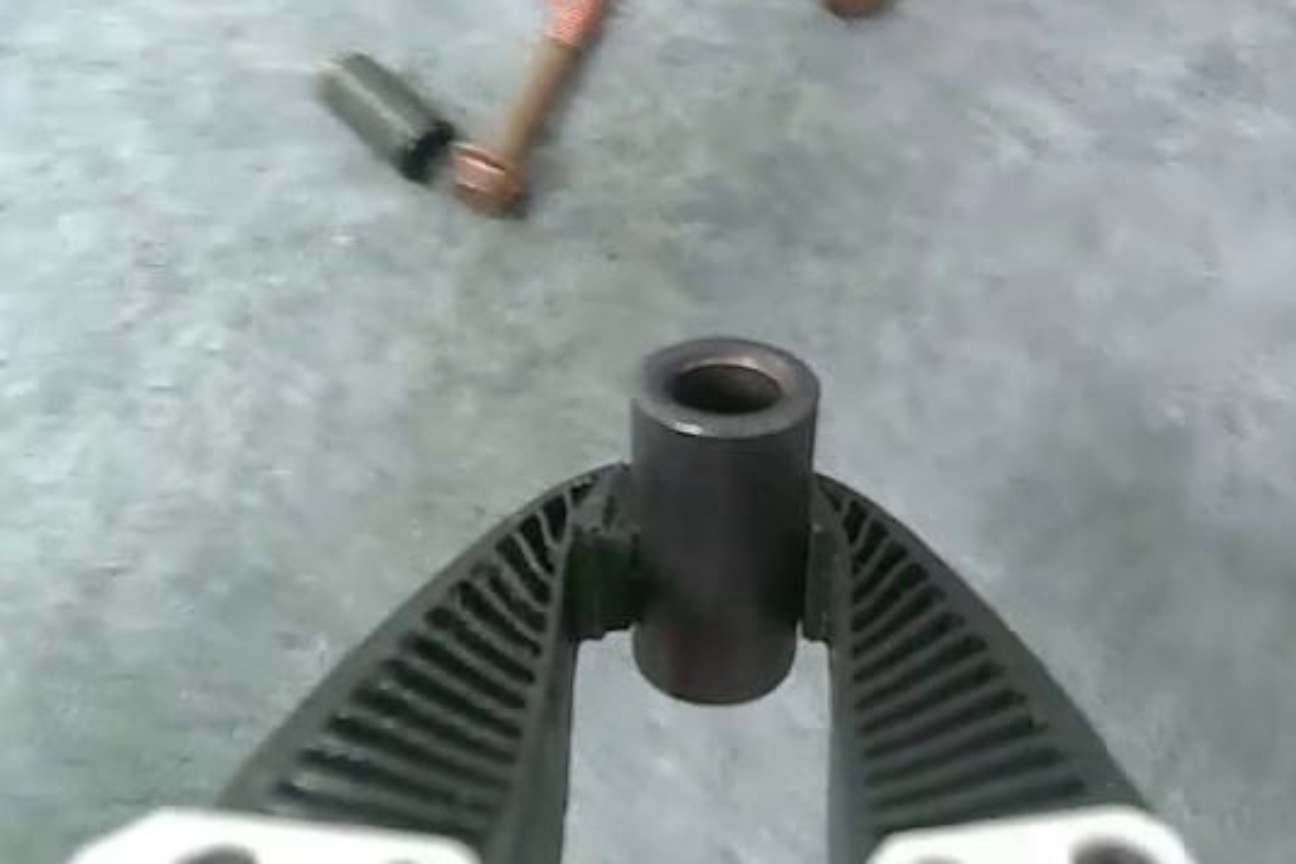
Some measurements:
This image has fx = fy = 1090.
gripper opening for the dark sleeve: 20 millimeters
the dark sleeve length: 41 millimeters
